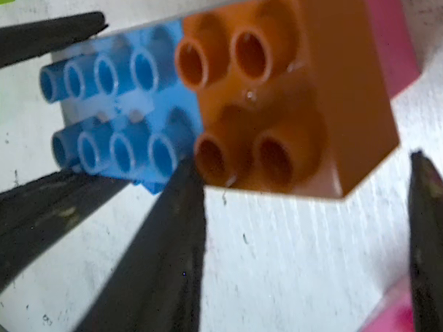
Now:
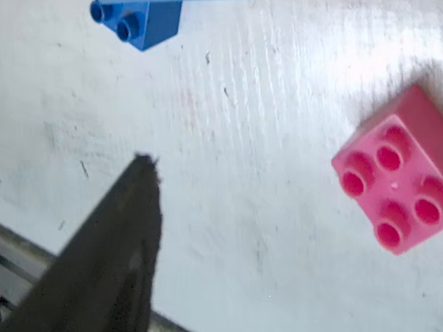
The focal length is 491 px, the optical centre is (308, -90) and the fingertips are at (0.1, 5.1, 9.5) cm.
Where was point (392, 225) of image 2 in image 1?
out of view
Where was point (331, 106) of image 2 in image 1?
[353, 264]
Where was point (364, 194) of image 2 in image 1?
out of view
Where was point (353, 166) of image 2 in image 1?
out of view
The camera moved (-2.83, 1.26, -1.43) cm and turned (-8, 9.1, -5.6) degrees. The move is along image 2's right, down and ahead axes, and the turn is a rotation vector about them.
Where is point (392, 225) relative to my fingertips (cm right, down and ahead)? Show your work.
In image 1: out of view, so can't triangulate
Depth by eye ≈ 14.2 cm
Right of the camera ≈ 2.4 cm
Down from the camera ≈ 8.5 cm
From the fingertips = (right, down, depth) - fingertips = (2.4, 8.5, 14.2) - (0.1, 5.1, 9.5) = (2.3, 3.4, 4.7) cm
Would the fingertips close on that exact spot? no
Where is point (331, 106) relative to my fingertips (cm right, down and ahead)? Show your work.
In image 1: (353, 264)
Lens distortion: small
Without the rotation = (353, 264) rotated by (8, -9.1, 5.6) degrees = (246, 169)
Shift in x = 246 - 331 = -85 px
Pixels from centre = 246 - 308 = -62 px
Depth = (focal length · move right - pixels from centre · move ahead) / shift = (491 · (-2.83) - (-62) · (-1.43)) / (-85) = (-1389.53 - 88.66) / (-85) = -1478.19 / (-85) = 17.4 cm
Right of the camera ≈ 0.8 cm
Down from the camera ≈ 6.5 cm
From the fingertips = (right, down, depth) - fingertips = (0.8, 6.5, 17.4) - (0.1, 5.1, 9.5) = (0.7, 1.4, 7.9) cm
Would the fingertips close on that exact spot? no
